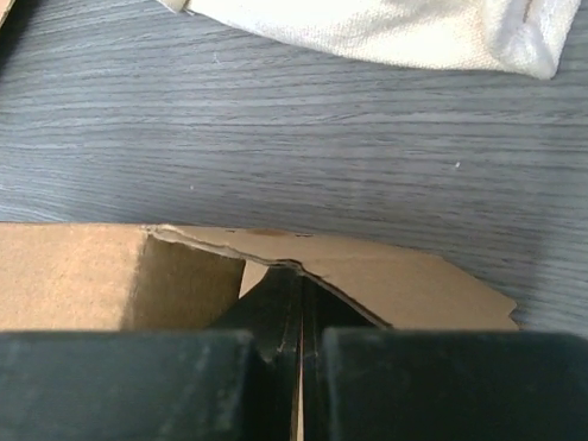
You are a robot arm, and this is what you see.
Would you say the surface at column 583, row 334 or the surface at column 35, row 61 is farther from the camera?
the surface at column 35, row 61
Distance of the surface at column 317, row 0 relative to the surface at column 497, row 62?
4.8 cm
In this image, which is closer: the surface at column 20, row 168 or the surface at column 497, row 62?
the surface at column 497, row 62
